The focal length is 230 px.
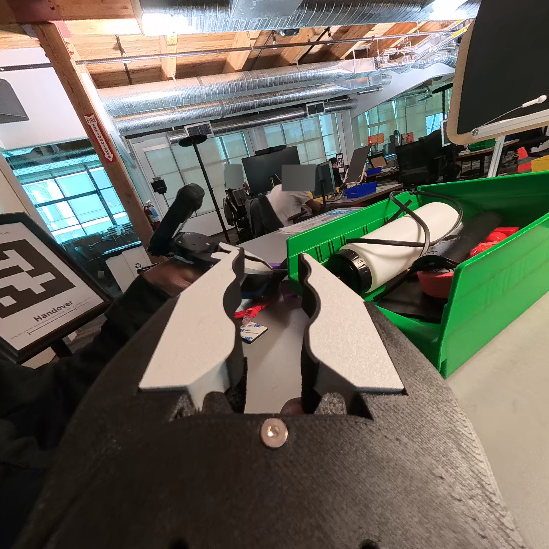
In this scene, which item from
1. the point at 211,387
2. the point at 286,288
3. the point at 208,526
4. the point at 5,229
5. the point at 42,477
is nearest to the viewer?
the point at 208,526

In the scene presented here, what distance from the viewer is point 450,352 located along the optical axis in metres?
0.17

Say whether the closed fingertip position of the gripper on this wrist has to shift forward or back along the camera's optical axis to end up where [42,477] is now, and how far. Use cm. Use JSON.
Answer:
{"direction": "forward", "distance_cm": 5.2}

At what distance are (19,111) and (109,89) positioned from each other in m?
1.21

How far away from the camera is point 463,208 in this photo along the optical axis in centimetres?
35.7

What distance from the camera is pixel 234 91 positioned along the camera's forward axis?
4.24 metres

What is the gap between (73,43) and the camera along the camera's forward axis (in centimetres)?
293.6

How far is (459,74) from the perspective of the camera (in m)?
0.49

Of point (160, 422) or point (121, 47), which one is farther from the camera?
point (121, 47)

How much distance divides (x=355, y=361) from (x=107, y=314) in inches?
15.53

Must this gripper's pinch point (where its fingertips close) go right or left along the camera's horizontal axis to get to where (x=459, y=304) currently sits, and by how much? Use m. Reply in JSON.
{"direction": "right", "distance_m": 0.122}

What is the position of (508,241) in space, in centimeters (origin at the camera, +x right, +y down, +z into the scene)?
(14.8, -2.1, 14.6)

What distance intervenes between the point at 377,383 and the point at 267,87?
5721 millimetres

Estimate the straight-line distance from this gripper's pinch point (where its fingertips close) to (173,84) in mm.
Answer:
5107

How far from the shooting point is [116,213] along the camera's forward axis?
14.782 feet

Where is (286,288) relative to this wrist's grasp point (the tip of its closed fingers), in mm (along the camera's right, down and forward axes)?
(21, 37, 218)

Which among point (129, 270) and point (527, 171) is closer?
point (527, 171)

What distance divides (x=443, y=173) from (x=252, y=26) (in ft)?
10.04

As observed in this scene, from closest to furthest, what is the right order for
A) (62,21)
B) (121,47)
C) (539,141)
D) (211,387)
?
(211,387) < (62,21) < (121,47) < (539,141)

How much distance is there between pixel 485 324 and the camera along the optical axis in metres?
0.18

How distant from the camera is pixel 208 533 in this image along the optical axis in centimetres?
3.8

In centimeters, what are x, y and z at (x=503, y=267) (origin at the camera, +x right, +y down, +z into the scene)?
(16.3, -0.5, 16.3)

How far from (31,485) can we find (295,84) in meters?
6.03

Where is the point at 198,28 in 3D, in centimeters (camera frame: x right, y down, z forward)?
(-74.1, -239.4, 224.1)

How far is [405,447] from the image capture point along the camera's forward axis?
1.95 inches

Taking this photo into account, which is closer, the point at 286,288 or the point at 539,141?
the point at 286,288

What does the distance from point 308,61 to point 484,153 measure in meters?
3.86
